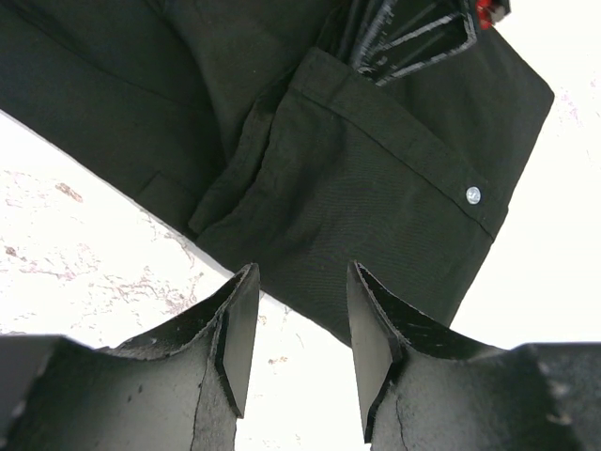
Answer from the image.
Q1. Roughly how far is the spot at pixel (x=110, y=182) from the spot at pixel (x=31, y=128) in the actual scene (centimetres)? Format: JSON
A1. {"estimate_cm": 5.7}

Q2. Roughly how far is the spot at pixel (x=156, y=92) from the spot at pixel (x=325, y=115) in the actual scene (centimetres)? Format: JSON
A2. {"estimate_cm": 11.4}

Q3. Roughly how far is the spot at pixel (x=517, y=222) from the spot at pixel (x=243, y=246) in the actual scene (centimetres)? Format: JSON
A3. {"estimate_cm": 22.9}

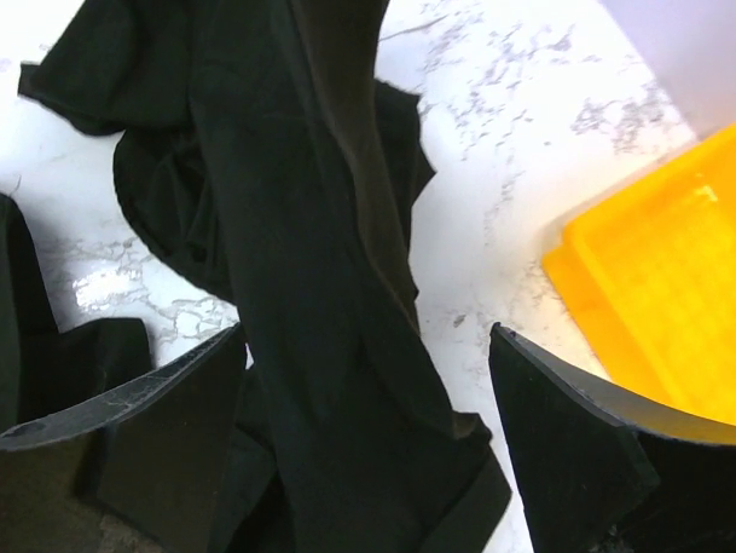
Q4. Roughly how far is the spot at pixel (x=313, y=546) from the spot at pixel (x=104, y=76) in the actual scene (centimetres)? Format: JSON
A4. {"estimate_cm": 30.7}

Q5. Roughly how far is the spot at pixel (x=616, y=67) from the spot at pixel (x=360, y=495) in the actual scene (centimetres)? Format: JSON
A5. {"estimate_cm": 47.3}

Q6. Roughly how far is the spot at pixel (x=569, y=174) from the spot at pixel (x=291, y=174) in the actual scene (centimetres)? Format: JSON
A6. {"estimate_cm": 27.2}

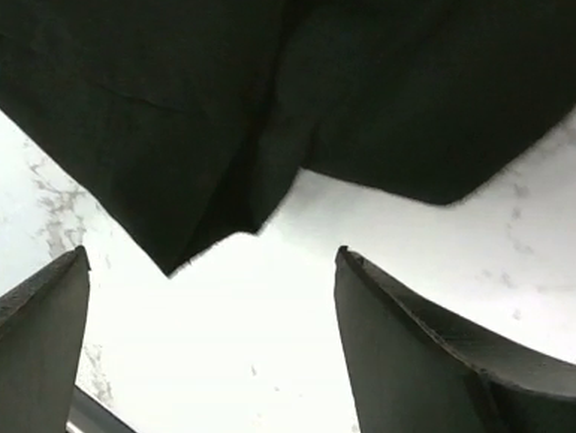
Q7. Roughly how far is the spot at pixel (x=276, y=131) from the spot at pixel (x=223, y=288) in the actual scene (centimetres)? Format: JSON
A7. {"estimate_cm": 8.8}

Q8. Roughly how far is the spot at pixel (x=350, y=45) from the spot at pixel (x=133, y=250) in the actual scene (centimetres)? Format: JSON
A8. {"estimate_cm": 13.0}

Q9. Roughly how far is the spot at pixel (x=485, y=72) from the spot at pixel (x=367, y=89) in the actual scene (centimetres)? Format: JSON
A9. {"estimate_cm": 2.4}

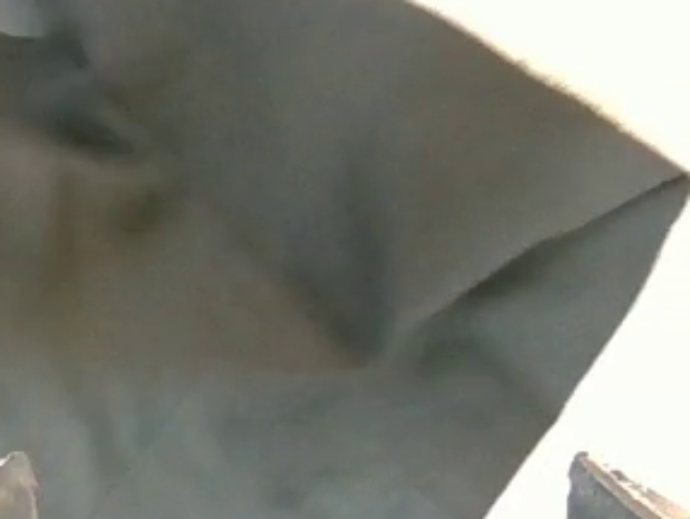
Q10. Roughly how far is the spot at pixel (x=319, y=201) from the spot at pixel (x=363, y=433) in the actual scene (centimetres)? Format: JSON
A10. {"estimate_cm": 7.8}

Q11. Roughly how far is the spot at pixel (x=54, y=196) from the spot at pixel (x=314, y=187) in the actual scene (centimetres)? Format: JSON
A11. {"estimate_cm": 9.4}

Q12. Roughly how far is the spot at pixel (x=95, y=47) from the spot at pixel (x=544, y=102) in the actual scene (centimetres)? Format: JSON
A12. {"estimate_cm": 15.4}

